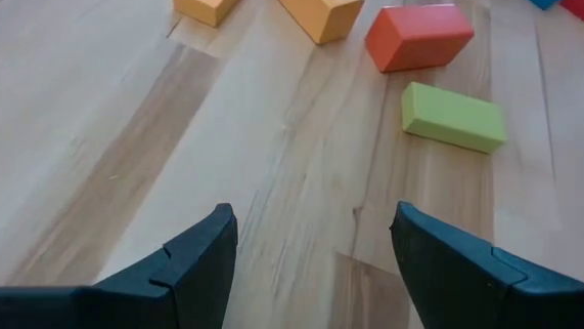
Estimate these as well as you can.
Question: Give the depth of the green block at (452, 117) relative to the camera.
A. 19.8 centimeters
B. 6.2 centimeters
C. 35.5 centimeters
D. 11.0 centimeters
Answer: A. 19.8 centimeters

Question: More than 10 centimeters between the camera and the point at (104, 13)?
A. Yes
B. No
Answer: A. Yes

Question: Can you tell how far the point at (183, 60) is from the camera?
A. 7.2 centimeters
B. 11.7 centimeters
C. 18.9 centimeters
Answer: C. 18.9 centimeters

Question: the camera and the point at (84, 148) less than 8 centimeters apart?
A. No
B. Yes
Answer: A. No

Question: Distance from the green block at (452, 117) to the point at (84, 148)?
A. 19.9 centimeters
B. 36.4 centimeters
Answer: A. 19.9 centimeters

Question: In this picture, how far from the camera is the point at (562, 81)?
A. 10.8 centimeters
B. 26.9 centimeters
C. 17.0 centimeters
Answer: B. 26.9 centimeters

